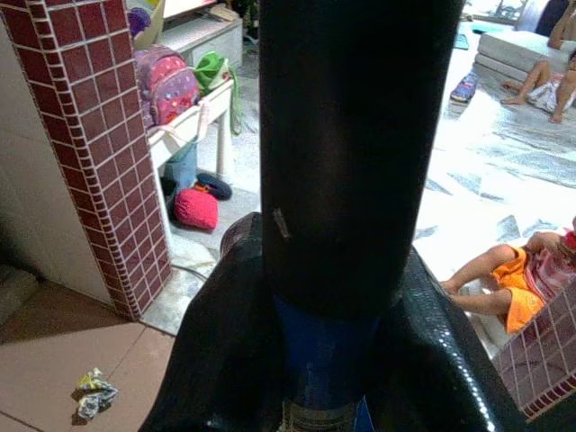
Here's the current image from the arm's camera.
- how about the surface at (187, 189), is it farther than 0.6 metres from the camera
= yes
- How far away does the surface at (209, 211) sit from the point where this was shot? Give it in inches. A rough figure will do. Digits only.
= 48
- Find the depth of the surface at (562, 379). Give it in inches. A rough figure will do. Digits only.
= 25
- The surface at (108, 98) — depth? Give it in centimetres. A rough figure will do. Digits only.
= 65
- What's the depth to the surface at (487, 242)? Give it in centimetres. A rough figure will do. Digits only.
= 127
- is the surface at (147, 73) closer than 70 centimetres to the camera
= no
